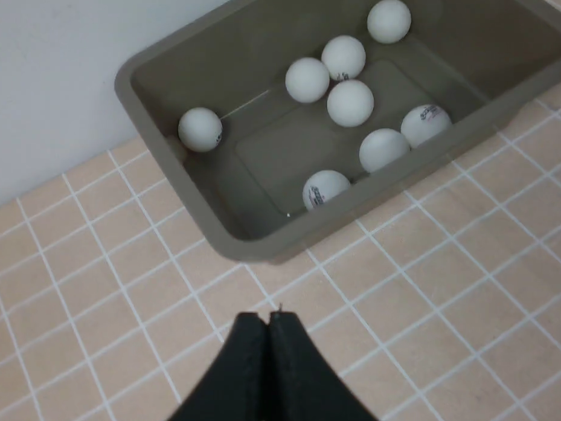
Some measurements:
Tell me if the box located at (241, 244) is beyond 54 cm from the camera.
No

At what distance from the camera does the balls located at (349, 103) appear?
The balls located at (349, 103) appears at a camera distance of 46.9 cm.

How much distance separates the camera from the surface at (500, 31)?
The distance from the camera to the surface at (500, 31) is 45.7 cm.

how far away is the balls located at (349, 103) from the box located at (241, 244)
The box located at (241, 244) and the balls located at (349, 103) sit about 18.9 cm from each other.

